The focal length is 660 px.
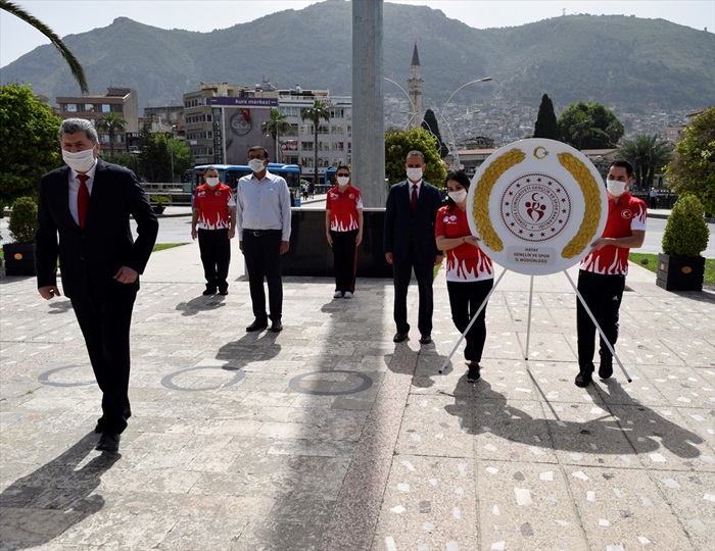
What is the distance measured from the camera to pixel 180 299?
30.2 feet

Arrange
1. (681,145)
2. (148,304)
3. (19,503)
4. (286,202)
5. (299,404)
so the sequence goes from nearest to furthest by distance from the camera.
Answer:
(19,503)
(299,404)
(286,202)
(148,304)
(681,145)

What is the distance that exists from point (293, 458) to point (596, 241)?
2.78 m

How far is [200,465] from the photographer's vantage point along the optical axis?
12.4ft

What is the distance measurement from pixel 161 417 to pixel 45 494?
116cm

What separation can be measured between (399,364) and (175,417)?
2.09 meters

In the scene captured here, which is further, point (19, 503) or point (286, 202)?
point (286, 202)

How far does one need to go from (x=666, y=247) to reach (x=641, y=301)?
5.74ft

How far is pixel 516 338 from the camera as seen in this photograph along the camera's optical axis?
22.6 ft

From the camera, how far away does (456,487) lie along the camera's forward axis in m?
3.48

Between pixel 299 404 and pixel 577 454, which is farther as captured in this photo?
pixel 299 404

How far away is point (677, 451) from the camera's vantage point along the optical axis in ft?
12.9

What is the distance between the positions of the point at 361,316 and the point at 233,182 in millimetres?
29853

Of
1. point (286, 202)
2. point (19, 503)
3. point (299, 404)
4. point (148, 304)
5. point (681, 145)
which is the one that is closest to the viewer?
point (19, 503)

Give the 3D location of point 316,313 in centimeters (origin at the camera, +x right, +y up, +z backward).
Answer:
(-51, -47, -812)

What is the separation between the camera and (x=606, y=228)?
523cm

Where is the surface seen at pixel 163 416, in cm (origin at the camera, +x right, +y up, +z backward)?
(-134, -98, -458)

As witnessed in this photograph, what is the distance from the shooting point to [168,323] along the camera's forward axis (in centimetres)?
758

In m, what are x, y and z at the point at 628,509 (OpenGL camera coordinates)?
(1.33, -1.15, -3.23)

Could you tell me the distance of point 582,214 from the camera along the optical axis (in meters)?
5.01

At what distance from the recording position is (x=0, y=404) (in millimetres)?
4852

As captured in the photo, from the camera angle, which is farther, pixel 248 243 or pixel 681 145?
pixel 681 145

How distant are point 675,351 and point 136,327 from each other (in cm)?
563
